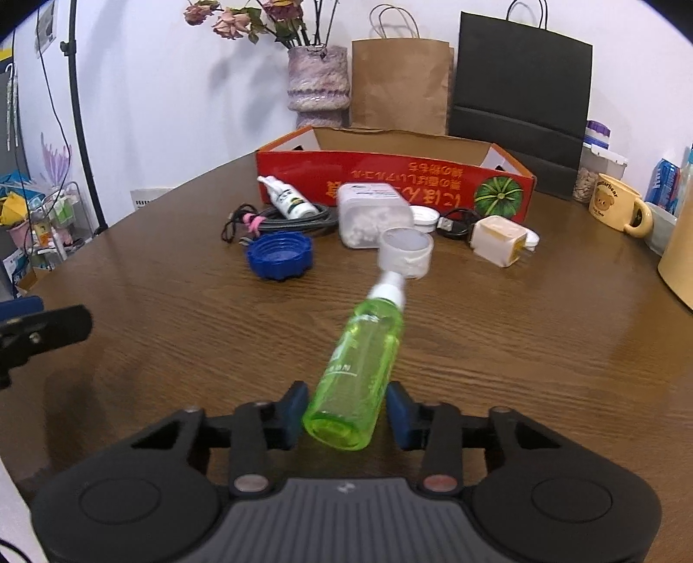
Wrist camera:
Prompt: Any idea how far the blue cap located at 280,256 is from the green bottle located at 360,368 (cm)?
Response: Around 15.9 cm, point to point.

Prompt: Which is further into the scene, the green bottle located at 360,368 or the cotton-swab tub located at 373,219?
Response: My answer is the cotton-swab tub.

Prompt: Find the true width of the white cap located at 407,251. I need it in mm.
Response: About 43 mm.

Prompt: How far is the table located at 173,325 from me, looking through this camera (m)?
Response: Roughly 0.213 m from the viewpoint.

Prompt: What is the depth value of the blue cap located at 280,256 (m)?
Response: Estimated at 0.259 m.

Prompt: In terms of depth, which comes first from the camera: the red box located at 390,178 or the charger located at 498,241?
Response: The charger.

